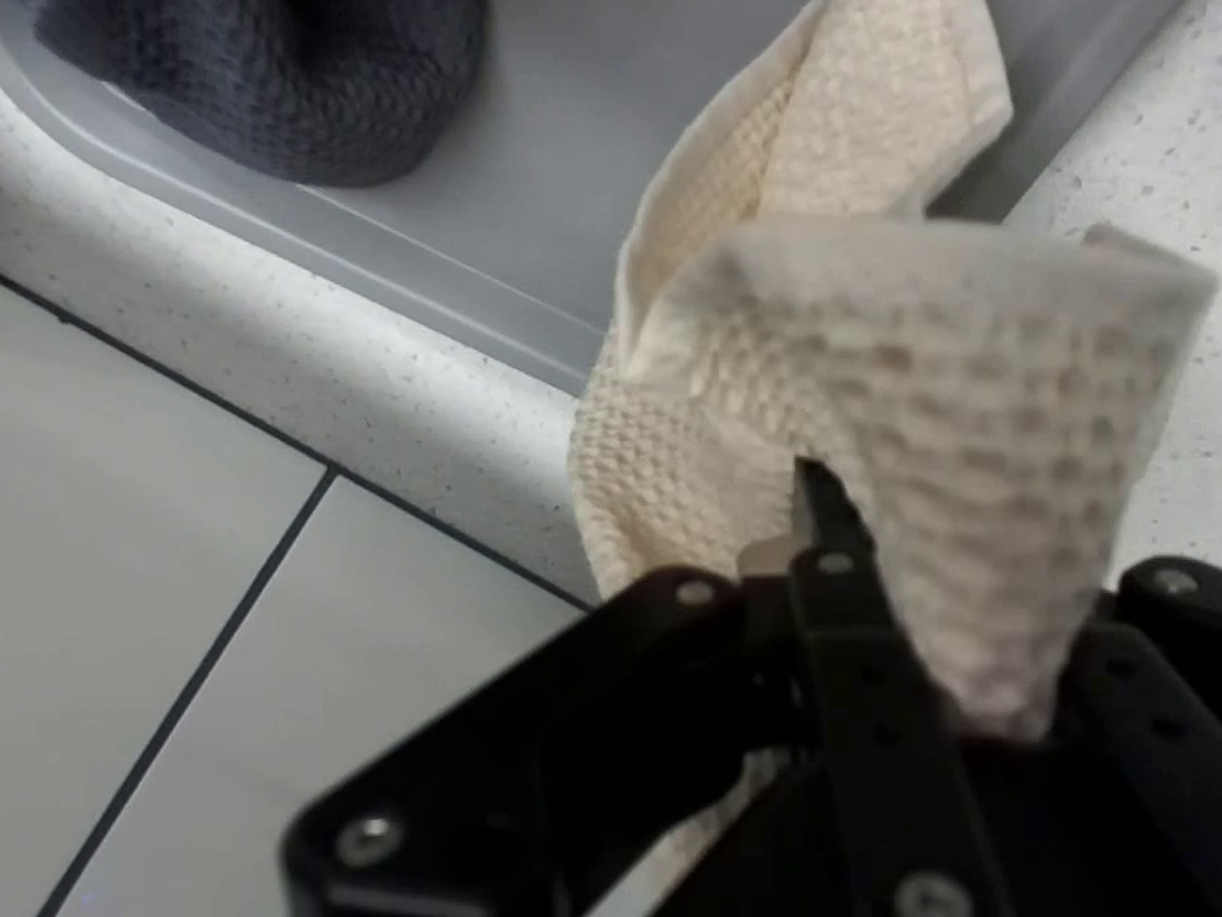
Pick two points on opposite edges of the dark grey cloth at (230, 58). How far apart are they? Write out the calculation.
True size: about 10.4 cm
Edges: (59, 58), (483, 58)
Size in pixels = 483 - 59 = 424 px
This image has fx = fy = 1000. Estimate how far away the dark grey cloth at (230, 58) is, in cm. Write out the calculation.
Distance = focal length * true size / size in pixels = 1000 * 10.4 / 424 = 24.5 cm
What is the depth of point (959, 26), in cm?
21.8
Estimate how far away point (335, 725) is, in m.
0.374
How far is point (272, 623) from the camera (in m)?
0.381
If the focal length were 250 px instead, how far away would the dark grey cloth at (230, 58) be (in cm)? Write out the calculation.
Distance = focal length * true size / size in pixels = 250 * 10.4 / 424 = 6.1 cm
